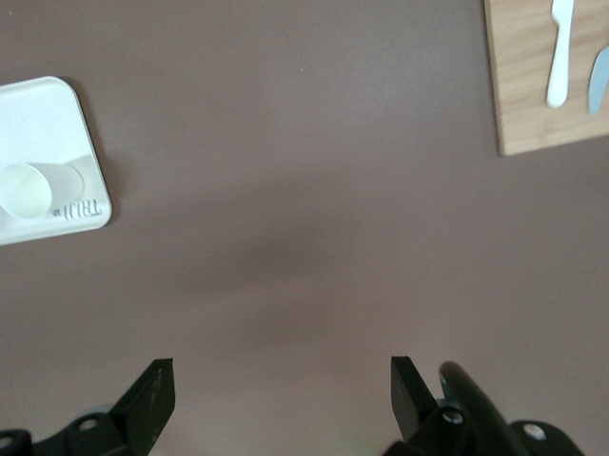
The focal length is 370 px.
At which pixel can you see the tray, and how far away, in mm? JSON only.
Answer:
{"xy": [43, 109], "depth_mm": 525}

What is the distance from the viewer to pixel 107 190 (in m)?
0.56

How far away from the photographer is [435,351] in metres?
0.59

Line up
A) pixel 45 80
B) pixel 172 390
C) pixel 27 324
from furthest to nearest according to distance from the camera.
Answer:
pixel 27 324
pixel 45 80
pixel 172 390

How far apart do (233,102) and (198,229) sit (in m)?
0.20

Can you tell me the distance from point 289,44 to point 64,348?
0.63 m

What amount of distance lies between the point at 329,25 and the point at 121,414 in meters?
0.49

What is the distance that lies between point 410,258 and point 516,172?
0.19m

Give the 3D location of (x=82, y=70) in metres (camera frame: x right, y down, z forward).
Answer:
(-0.315, -0.224, 0.512)

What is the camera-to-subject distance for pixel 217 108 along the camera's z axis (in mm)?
514

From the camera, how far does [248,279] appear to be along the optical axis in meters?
0.58

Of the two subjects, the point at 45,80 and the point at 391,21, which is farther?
the point at 45,80

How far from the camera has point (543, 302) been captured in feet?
1.82

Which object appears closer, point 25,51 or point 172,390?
point 172,390

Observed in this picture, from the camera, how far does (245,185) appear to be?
54.1cm

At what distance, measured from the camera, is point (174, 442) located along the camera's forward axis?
0.68 m

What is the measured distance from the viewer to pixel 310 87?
1.636 feet

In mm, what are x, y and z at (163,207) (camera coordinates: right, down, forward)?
(-218, -33, 558)
